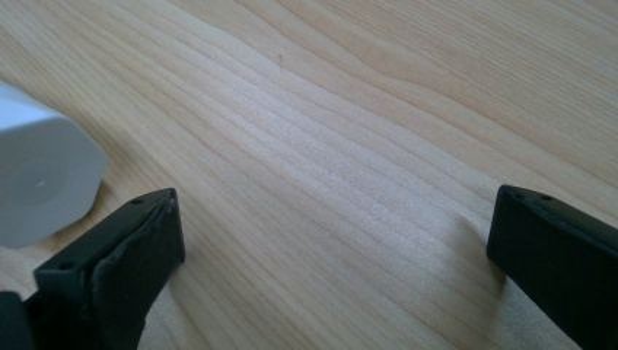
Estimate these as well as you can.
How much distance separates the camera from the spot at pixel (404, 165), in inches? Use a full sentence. Along the camera's viewing axis, the spot at pixel (404, 165) is 4 inches out.
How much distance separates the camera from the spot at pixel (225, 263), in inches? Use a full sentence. Along the camera's viewing axis, the spot at pixel (225, 263) is 4 inches out.
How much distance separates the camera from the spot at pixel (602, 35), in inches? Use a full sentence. Along the camera's viewing axis, the spot at pixel (602, 35) is 5 inches out.
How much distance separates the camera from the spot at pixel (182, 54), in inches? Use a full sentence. Along the camera's viewing axis, the spot at pixel (182, 54) is 5 inches out.
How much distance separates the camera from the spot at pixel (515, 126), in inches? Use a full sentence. Along the camera's viewing axis, the spot at pixel (515, 126) is 5 inches out.
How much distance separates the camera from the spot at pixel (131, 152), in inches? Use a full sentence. Along the camera's viewing axis, the spot at pixel (131, 152) is 4 inches out.
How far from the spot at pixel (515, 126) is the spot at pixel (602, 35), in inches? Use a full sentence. Measured point to point, the spot at pixel (602, 35) and the spot at pixel (515, 126) are 3 inches apart.
